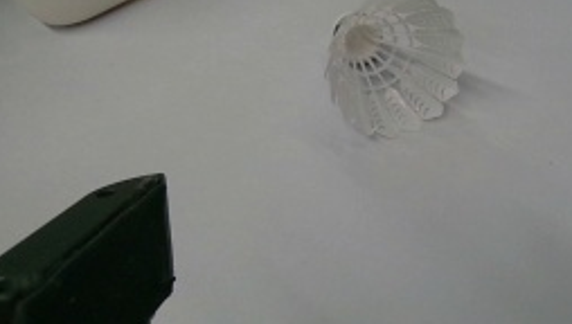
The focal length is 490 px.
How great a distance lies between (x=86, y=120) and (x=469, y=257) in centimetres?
21.7

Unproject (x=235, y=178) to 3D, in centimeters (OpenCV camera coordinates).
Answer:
(-2.1, 0.7, 22.3)

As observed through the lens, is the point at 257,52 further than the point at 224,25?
No

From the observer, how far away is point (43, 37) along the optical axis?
1.230 feet

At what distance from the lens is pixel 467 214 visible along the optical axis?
0.176 metres

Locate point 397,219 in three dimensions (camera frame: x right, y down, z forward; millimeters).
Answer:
(43, 22, 184)

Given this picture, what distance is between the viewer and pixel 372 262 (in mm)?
174

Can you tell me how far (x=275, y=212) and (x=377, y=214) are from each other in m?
0.042

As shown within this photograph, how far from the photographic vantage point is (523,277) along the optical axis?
15.3 centimetres

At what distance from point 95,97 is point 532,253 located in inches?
9.80

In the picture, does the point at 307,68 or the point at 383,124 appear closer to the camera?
the point at 383,124

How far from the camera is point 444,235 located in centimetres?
17.3

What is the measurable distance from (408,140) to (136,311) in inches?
6.10

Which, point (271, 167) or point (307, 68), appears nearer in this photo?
point (271, 167)

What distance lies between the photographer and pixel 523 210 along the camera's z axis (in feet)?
0.558

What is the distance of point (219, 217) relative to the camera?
8.27 inches

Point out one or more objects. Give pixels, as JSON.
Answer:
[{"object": "shuttlecock", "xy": [397, 61]}]

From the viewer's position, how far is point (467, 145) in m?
0.200
